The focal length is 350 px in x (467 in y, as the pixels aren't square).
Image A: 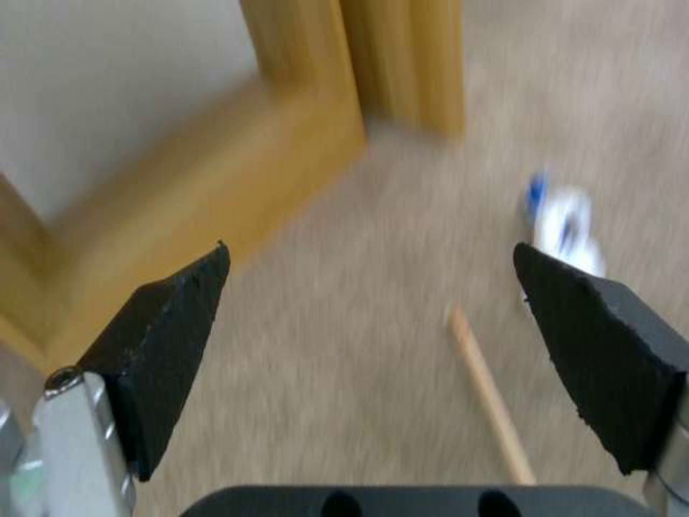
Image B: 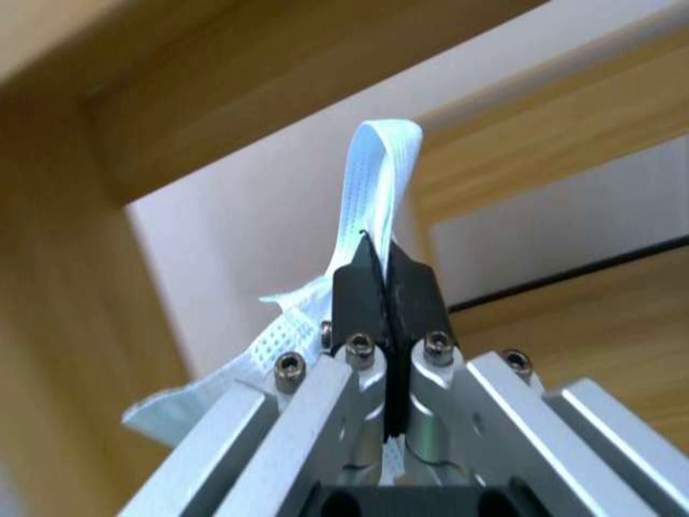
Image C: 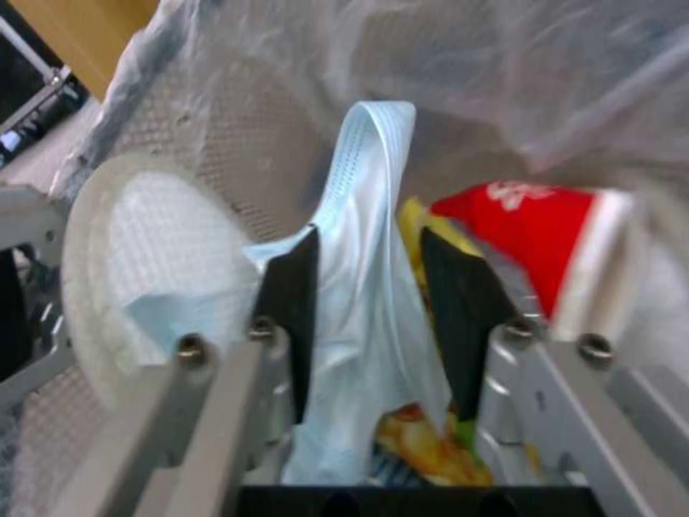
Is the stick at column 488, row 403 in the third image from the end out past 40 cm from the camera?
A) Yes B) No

B)

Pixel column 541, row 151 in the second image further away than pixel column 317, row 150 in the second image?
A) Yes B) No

B)

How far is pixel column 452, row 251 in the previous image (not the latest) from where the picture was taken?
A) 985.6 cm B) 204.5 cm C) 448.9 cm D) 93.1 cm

D)

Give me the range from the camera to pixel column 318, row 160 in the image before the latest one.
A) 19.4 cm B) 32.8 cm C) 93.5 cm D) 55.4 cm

C)

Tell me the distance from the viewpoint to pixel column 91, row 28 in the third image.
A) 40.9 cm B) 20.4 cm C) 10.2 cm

A)

